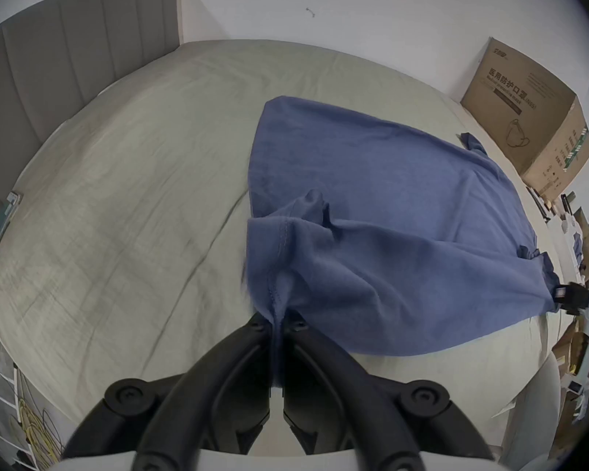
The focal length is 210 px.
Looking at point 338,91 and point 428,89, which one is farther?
point 428,89

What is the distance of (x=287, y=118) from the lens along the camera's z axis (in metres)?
0.266

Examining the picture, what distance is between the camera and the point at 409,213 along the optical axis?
21.6 cm

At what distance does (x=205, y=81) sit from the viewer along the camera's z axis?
0.316 metres

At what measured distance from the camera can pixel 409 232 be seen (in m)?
0.200

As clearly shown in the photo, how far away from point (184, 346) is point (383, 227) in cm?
19.3

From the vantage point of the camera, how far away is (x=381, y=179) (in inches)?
9.18

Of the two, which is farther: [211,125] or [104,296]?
[211,125]

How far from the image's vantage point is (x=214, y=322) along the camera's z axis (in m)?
0.131

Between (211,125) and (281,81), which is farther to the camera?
(281,81)

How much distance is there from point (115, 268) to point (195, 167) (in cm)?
13.1

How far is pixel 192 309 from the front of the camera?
132 mm

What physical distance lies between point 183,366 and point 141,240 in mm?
110

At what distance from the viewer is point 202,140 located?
220mm

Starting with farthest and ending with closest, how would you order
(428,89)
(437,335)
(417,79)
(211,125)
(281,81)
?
(417,79)
(428,89)
(281,81)
(211,125)
(437,335)

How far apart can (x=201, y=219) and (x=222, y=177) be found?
52 millimetres

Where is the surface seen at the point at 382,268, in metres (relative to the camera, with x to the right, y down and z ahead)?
(0.078, 0.030, 0.174)

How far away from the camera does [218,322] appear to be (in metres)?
0.132

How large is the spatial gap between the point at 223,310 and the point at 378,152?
26.8 cm

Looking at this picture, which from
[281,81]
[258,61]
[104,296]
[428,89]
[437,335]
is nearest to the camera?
[104,296]

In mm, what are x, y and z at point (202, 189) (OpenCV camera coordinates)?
(-89, -44, 185)

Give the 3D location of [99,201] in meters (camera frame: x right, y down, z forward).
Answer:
(-0.210, -0.034, 0.156)

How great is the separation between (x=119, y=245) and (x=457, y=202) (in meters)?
0.408
